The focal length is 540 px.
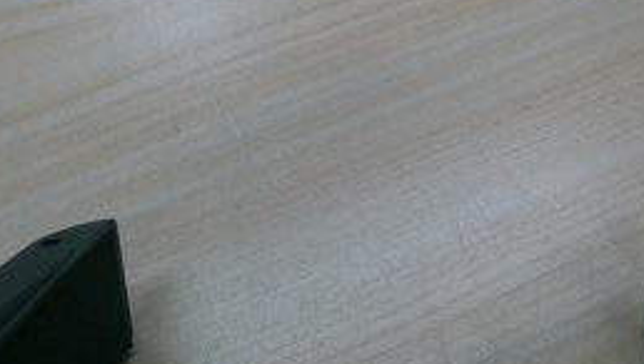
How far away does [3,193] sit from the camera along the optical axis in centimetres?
13.9

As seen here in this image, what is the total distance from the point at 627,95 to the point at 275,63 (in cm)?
9.9

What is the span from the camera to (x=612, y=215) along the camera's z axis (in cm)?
13.1

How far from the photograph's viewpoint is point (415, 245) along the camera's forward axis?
0.129 meters

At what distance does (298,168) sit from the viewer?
0.140m

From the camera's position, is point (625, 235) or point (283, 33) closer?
point (625, 235)

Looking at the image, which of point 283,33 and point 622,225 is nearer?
point 622,225

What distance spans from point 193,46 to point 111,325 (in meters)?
0.095

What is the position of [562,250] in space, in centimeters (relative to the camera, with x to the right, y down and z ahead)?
(5.8, 1.7, 12.7)

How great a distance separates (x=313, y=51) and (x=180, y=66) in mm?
38

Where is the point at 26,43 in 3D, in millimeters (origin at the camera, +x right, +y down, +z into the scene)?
(-86, -40, 161)

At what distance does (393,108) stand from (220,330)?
7.3cm

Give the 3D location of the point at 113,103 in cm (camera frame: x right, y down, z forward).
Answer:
(-5.7, -2.1, 15.1)

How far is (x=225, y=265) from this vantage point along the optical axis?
0.128m

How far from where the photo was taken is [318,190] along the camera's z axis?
0.448 feet

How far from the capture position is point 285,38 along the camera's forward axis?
16.0cm

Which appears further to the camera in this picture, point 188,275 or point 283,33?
point 283,33

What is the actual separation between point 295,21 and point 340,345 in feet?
0.315

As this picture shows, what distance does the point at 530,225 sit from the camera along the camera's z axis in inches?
5.13

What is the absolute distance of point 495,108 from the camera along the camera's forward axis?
0.482 ft
